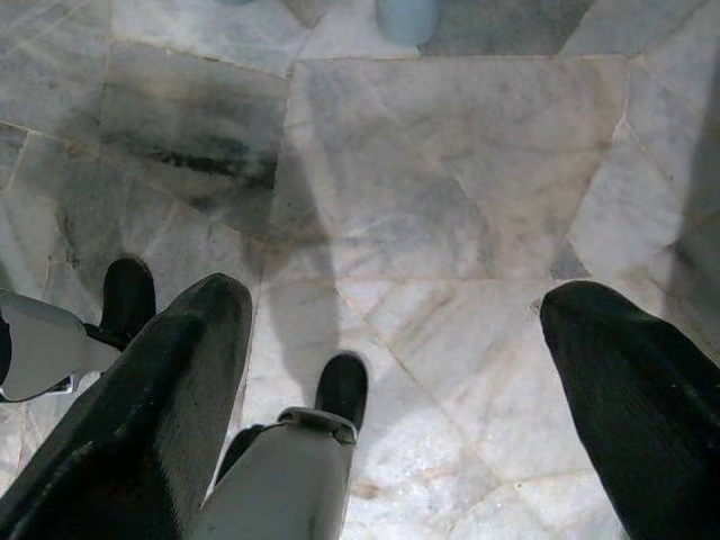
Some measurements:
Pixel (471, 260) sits 25.0 inches from the camera.
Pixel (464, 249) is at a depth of 25.1 inches.
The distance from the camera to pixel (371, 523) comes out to 24.7 inches.
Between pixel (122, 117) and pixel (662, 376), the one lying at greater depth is pixel (122, 117).
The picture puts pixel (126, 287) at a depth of 24.3 inches.
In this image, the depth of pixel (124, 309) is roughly 23.8 inches.
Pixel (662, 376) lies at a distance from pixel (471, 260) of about 23.0 inches.
